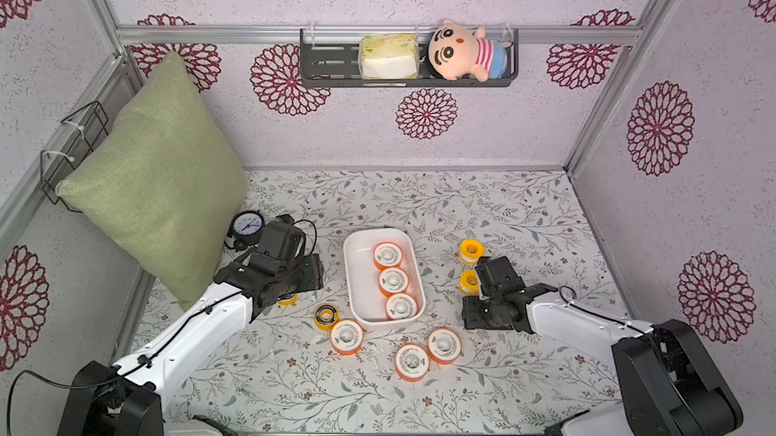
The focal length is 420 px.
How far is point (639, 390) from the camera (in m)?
0.46
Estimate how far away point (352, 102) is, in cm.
112.5
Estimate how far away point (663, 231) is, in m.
0.94
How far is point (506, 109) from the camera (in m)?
1.15
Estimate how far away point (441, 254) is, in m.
1.05
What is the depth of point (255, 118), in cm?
114.8
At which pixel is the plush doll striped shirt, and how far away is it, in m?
(462, 53), 0.863 m
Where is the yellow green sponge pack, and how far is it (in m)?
(383, 57), 0.923 m
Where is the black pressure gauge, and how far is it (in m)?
(248, 227), 1.074 m
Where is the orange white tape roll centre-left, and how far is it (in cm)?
(347, 336), 91.0 cm
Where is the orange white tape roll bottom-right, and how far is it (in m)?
(444, 344), 0.903 m
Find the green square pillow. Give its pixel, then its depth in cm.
(168, 204), 81.7 cm
